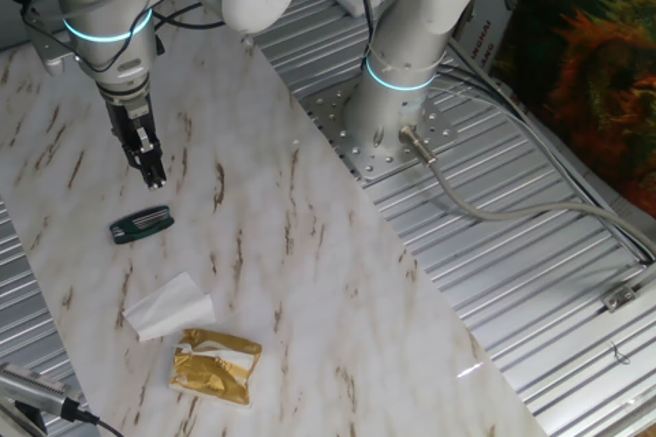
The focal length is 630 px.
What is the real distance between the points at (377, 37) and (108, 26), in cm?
53.2
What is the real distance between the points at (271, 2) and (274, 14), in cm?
2.1
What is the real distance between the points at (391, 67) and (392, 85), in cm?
3.9
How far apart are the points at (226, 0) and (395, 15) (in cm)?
45.0
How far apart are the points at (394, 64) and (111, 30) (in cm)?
54.4
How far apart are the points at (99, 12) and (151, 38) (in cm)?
9.3
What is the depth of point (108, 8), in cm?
65.8
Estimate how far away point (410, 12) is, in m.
0.959
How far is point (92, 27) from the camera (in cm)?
67.9
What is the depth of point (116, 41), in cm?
70.7
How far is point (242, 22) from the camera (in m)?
0.651
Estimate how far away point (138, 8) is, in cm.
68.5
